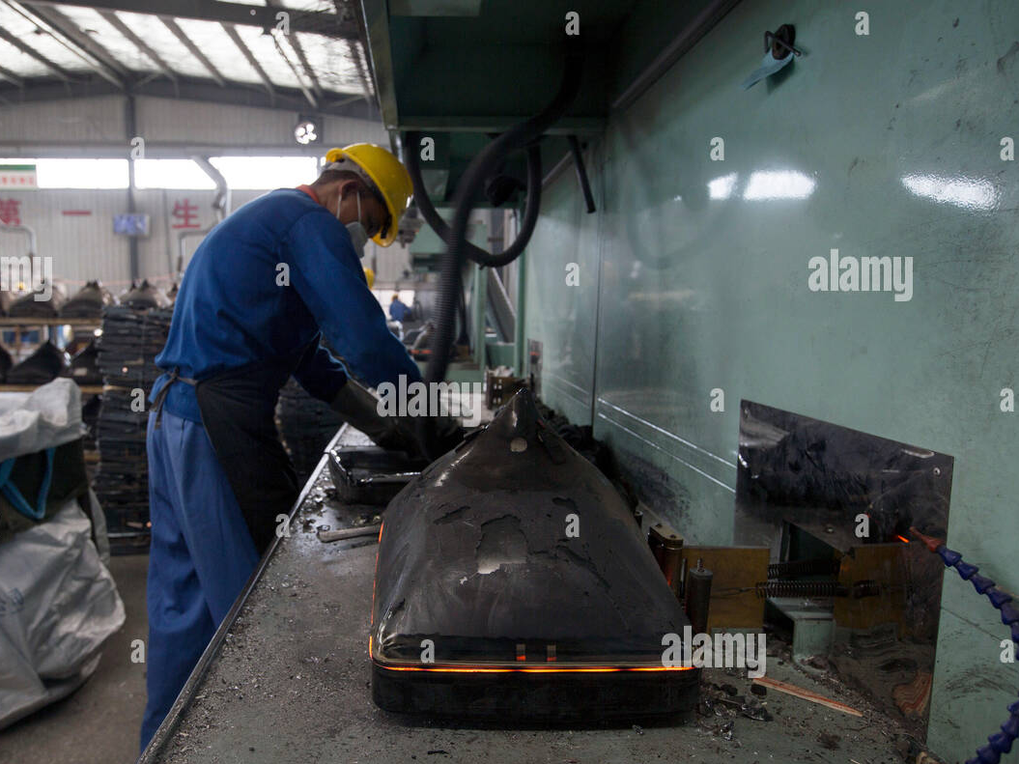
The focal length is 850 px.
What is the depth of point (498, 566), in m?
1.198
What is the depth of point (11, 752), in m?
2.474
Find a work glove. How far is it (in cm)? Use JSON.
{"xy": [374, 420], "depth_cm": 230.7}
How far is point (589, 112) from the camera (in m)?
2.349
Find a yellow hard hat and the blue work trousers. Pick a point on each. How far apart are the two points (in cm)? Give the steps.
Yellow hard hat: pixel (380, 181), depth ≈ 218.4 cm
Blue work trousers: pixel (186, 556), depth ≈ 210.0 cm
Difference across the image ≈ 106.5 cm
Depth difference = 218.4 − 210.0 = 8.4 cm
Distance = √(difference across the image² + depth difference²) = √(106.5² + 8.4²) = 106.8 cm
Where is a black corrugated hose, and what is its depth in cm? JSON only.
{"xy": [462, 215], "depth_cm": 211.9}
